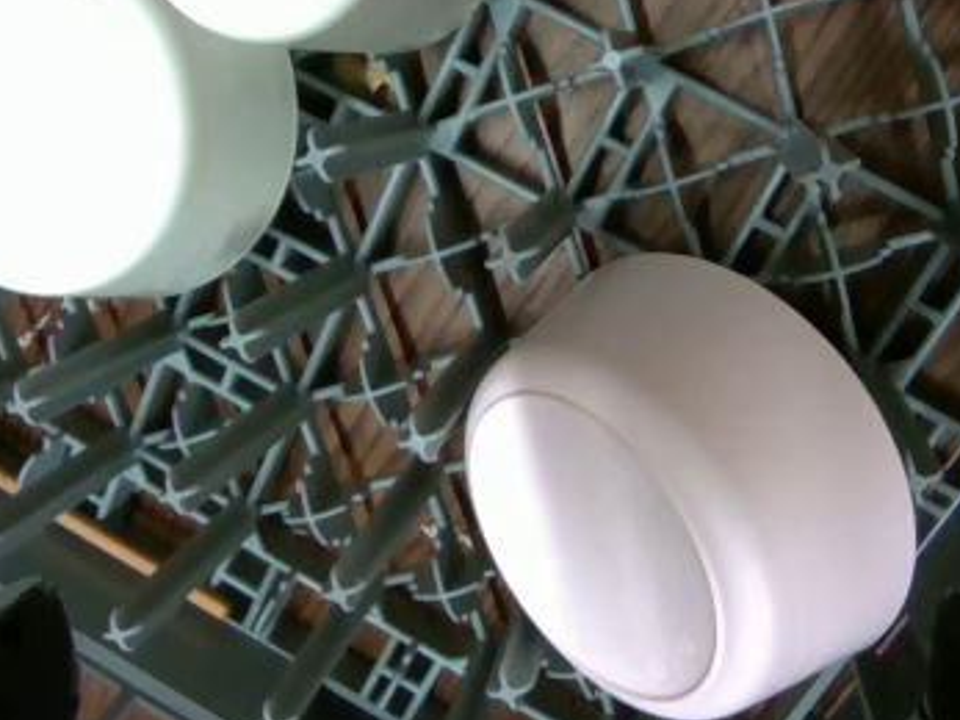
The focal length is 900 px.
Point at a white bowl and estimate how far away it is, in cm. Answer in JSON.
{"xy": [693, 497], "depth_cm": 18.3}
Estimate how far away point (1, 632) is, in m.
0.082
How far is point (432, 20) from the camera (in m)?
0.232
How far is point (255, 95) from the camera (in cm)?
23.9
